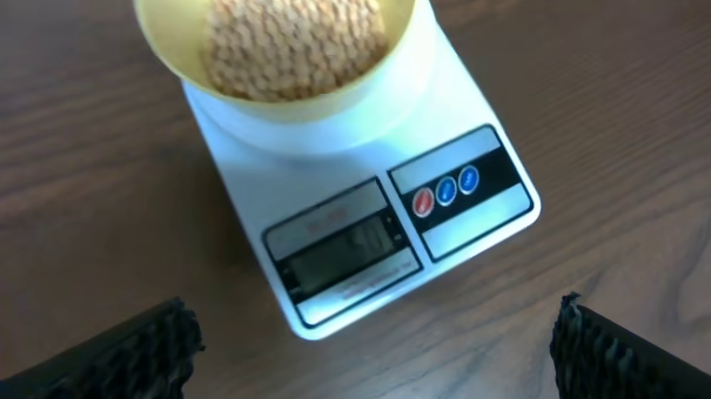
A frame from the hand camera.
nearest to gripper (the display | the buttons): The display
